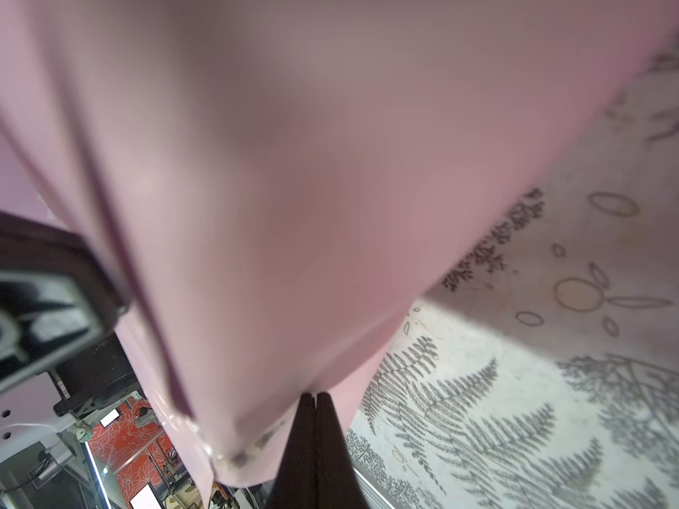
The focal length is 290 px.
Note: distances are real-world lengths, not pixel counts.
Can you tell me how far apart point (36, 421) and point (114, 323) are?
1.173ft

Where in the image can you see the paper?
(311,176)

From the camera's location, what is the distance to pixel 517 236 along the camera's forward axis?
0.256ft

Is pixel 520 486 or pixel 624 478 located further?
pixel 520 486

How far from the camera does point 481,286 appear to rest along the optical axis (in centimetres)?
9.1

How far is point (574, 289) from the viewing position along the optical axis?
7.5 cm

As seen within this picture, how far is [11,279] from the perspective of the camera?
4.0cm

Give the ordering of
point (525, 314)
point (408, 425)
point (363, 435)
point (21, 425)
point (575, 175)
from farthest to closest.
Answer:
1. point (21, 425)
2. point (363, 435)
3. point (408, 425)
4. point (525, 314)
5. point (575, 175)

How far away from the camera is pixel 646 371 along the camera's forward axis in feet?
0.243

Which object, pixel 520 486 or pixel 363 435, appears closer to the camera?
pixel 520 486

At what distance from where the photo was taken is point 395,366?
13.6cm

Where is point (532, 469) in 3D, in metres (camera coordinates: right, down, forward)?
(0.069, 0.073, 0.111)

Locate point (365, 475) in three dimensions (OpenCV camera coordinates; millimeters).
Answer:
(19, 155, 220)

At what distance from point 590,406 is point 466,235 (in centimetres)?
5.7

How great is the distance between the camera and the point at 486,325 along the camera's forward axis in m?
0.096

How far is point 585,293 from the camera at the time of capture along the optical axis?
0.244ft

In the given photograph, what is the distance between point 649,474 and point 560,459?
21 millimetres
